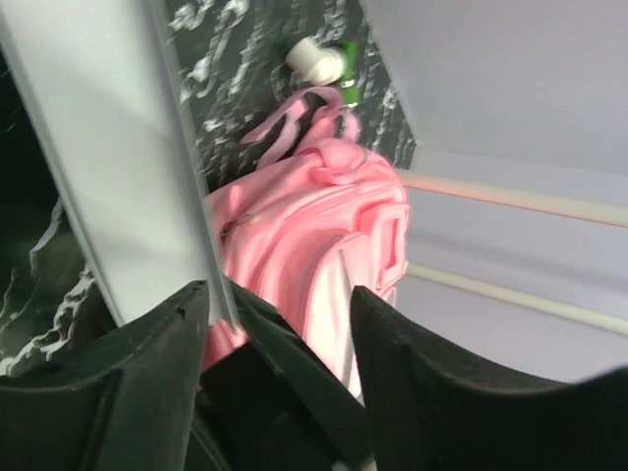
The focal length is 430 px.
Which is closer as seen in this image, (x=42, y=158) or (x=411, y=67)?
(x=42, y=158)

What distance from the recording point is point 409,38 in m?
0.656

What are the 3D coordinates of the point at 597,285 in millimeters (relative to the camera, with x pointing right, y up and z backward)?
(543, -95, -847)

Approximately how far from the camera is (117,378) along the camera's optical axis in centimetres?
6.7

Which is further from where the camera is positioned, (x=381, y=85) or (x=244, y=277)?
(x=381, y=85)

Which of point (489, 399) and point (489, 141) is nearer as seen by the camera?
point (489, 399)

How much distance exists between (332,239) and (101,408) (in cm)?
31.8

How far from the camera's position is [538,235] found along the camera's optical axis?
907 millimetres

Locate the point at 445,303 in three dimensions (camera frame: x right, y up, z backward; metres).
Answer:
(0.284, -0.148, -0.937)

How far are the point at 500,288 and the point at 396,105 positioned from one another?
0.429 metres

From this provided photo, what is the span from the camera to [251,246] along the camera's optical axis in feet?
1.080

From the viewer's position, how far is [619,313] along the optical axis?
32.31 inches

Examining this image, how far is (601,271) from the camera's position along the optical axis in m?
0.851

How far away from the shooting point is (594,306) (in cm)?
83.8

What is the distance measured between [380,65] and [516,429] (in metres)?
0.726

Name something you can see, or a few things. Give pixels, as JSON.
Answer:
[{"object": "box", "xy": [110, 147]}]

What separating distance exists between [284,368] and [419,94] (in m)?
0.725

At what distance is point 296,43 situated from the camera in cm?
47.5
